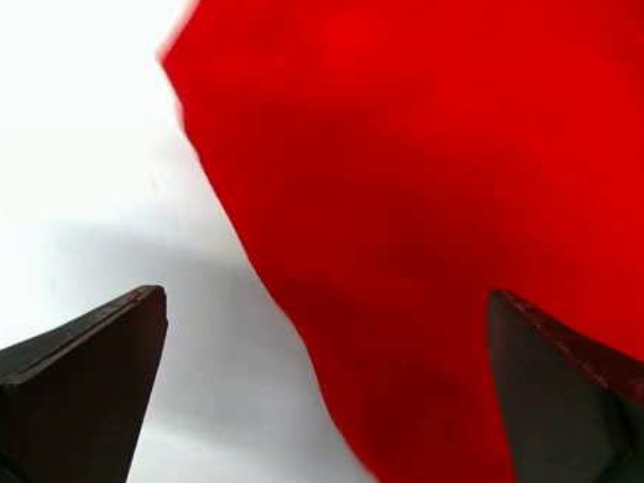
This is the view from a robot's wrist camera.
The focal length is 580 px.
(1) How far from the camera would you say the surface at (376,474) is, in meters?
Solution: 0.213
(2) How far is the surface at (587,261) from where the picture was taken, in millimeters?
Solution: 176
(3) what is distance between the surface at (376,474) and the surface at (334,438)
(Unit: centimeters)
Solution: 2.1
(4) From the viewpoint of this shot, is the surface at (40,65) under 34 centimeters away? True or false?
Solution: True
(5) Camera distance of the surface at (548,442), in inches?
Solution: 4.0
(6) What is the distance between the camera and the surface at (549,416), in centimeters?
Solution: 10.1
